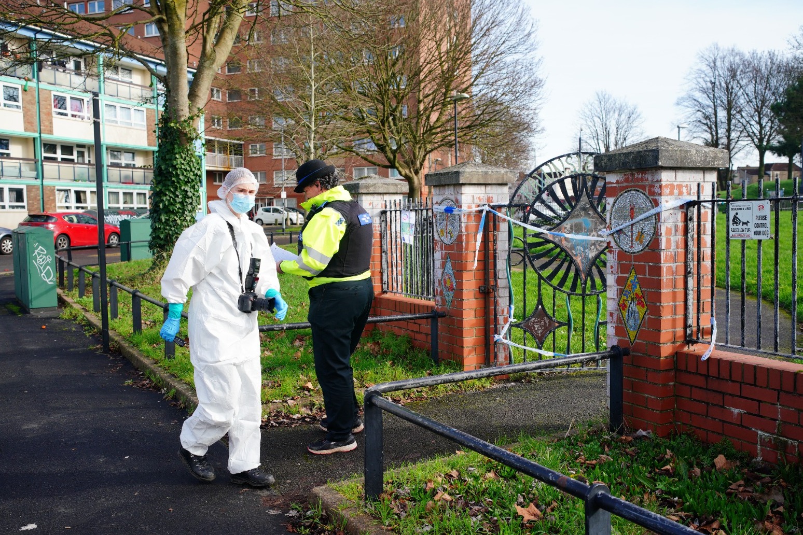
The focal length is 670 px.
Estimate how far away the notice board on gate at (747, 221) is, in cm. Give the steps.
Edges: (728, 219), (770, 219)
True size ≈ 24.2 cm
Size in the image = 770 - 728 = 42 px
Distance = focal length · true size / size in the image = 670 · 24.2 / 42 = 386.0 cm
